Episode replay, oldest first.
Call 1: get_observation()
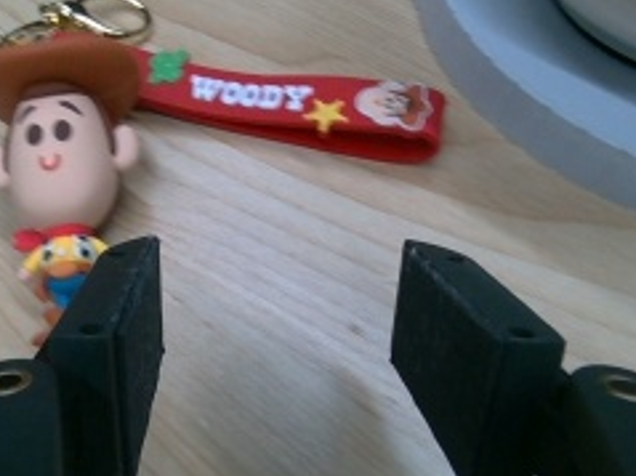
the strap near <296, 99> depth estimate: 152 mm
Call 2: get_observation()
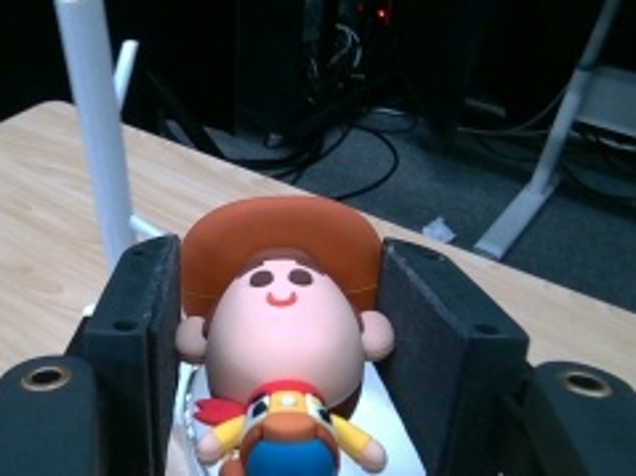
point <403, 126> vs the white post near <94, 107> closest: The white post near <94, 107>
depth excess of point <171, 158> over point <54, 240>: 116 mm
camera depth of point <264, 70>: 1667 mm
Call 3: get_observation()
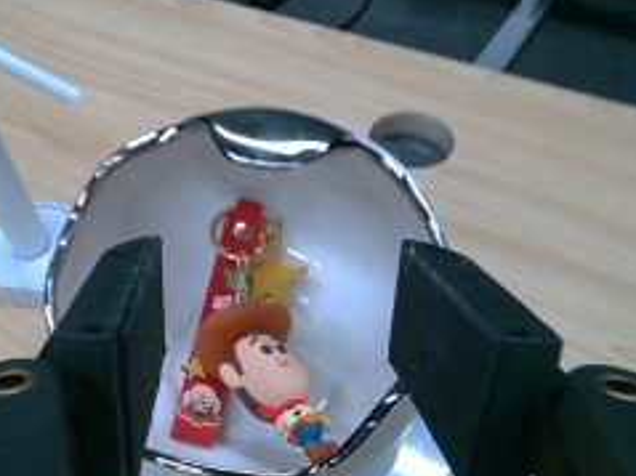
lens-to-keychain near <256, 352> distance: 203 mm
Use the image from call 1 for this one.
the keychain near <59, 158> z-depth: 119 mm
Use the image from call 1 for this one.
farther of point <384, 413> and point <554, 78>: Point <554, 78>
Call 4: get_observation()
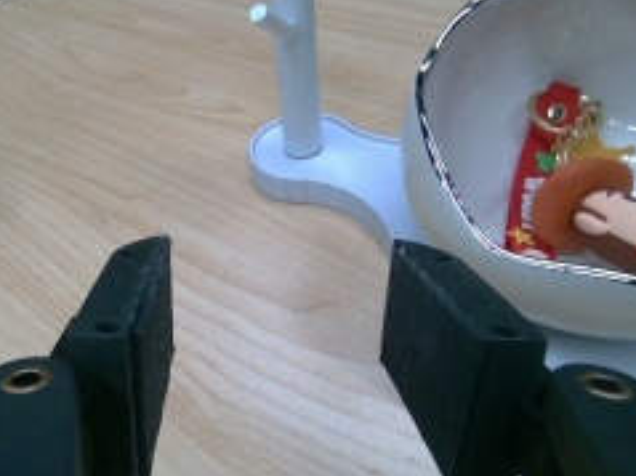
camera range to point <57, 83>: 408 mm
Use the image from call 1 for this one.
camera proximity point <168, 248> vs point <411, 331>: Point <411, 331>
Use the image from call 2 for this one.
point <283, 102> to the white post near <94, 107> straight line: 1480 mm
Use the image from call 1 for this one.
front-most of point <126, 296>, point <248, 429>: Point <126, 296>
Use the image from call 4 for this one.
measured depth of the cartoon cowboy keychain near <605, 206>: 212 mm
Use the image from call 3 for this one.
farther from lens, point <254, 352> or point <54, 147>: Point <54, 147>
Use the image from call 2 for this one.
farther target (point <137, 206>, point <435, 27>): Point <435, 27>
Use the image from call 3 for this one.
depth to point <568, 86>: 1432 mm
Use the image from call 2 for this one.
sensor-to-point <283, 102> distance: 1702 mm
